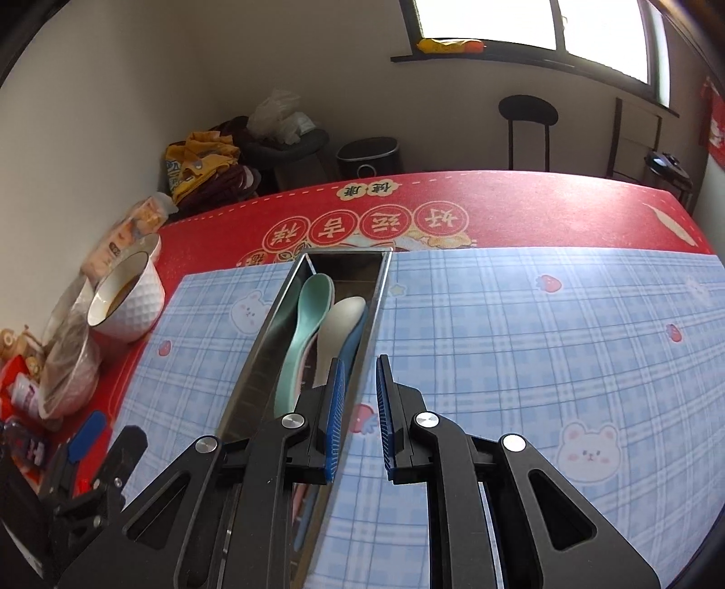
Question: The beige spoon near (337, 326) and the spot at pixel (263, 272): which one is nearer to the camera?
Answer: beige spoon near (337, 326)

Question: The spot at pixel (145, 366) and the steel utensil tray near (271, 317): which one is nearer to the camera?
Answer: steel utensil tray near (271, 317)

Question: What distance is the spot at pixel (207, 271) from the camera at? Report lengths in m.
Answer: 0.383

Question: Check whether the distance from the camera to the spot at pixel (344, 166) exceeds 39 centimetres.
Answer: Yep

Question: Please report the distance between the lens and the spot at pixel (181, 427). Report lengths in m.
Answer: 0.220

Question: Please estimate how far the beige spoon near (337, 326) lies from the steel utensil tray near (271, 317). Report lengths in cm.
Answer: 5.9

